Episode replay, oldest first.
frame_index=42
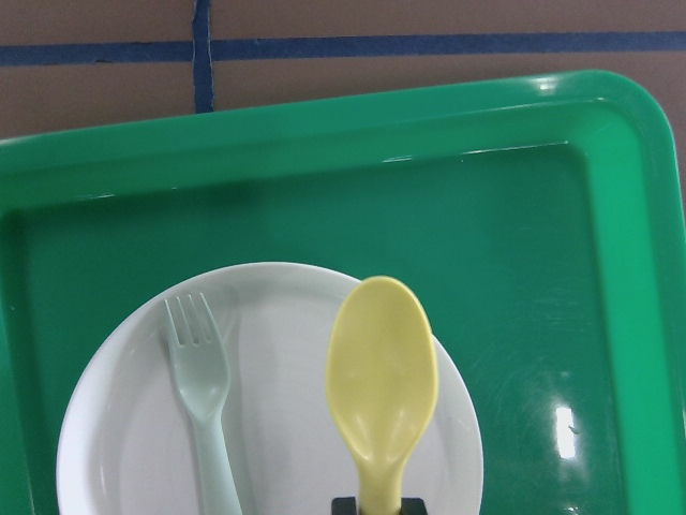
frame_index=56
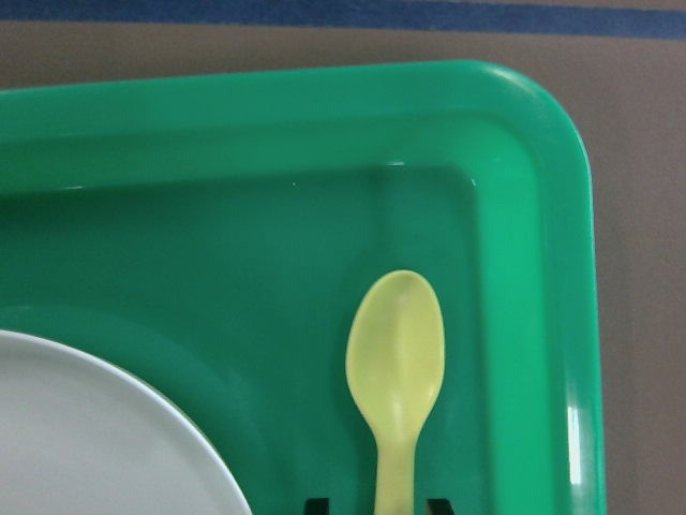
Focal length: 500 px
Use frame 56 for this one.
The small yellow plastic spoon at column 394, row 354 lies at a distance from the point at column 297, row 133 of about 0.072 m.
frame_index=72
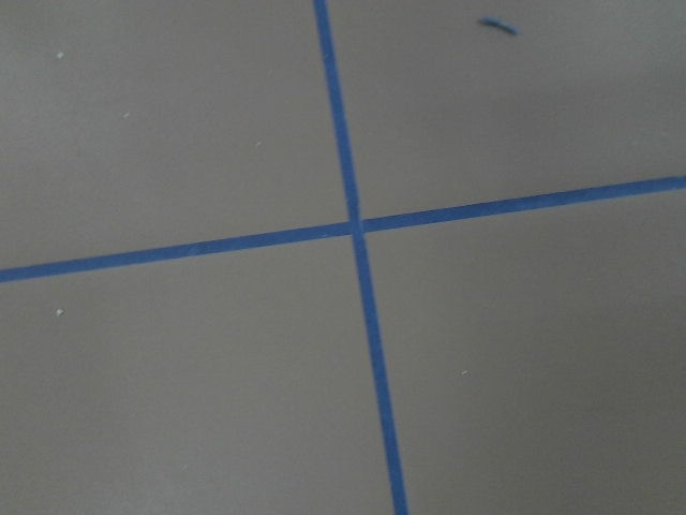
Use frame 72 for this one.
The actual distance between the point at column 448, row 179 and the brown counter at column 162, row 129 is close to 0.218 m.
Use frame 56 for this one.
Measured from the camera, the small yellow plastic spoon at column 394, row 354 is 0.153 m away.
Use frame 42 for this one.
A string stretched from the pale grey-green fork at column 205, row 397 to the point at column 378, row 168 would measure 0.134 m.
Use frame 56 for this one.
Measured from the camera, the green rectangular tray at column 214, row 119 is 0.136 m away.
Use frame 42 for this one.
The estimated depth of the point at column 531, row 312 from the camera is 0.245 m.
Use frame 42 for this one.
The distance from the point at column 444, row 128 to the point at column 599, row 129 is 0.074 m.
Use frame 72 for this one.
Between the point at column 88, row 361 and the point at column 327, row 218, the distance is 0.209 m.
